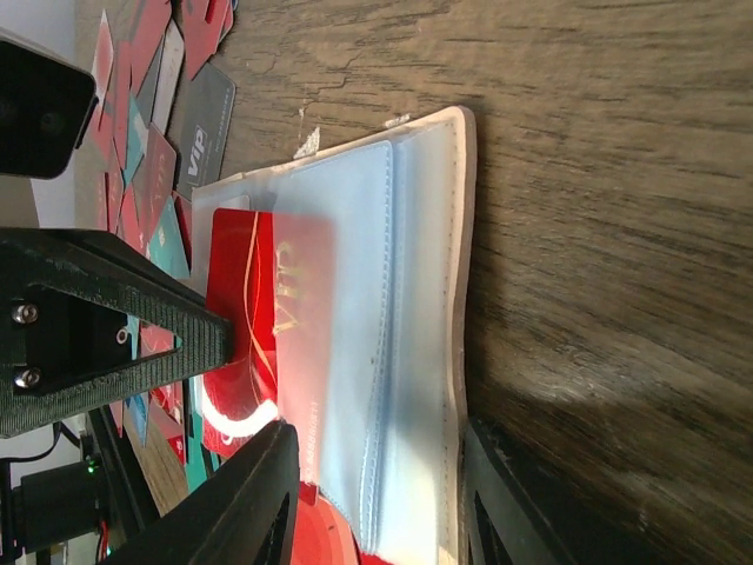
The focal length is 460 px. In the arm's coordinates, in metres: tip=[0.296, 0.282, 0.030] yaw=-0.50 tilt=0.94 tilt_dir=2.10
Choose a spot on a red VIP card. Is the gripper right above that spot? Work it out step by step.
Red VIP card: at (241, 259)
Spot straight below the gripper: (407, 440)
Error right in the picture ≈ -0.065 m
Error up in the picture ≈ 0.041 m
Picture right, in the arm's axes = (cos(yaw), sin(yaw)) = (cos(-0.50), sin(-0.50)) = (0.878, -0.479)
Picture up, in the arm's axes = (-sin(yaw), cos(yaw)) = (0.479, 0.878)
Move = error right × picture right + error up × picture up = -0.065 × (0.878, -0.479) + 0.041 × (0.479, 0.878) = (-0.037, 0.067) m
New position = tip + move = (0.296, 0.282) + (-0.037, 0.067) = (0.259, 0.349) m
Distance to move = √((-0.037)² + 0.067²) = 0.077 m
Lined up (within 0.02 m)? 0.077 ≥ 0.02, so no
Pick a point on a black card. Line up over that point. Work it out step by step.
Black card: at (210, 91)
Spot straight below the gripper: (407, 440)
Error right in the picture ≈ -0.133 m
Error up in the picture ≈ 0.119 m
Picture right, in the arm's axes = (cos(yaw), sin(yaw)) = (cos(-0.50), sin(-0.50)) = (0.878, -0.479)
Picture up, in the arm's axes = (-sin(yaw), cos(yaw)) = (0.479, 0.878)
Move = error right × picture right + error up × picture up = -0.133 × (0.878, -0.479) + 0.119 × (0.479, 0.878) = (-0.060, 0.168) m
New position = tip + move = (0.296, 0.282) + (-0.060, 0.168) = (0.236, 0.450) m
Distance to move = √((-0.060)² + 0.168²) = 0.178 m
Lined up to begin with (within 0.02 m)? 0.178 ≥ 0.02, so no
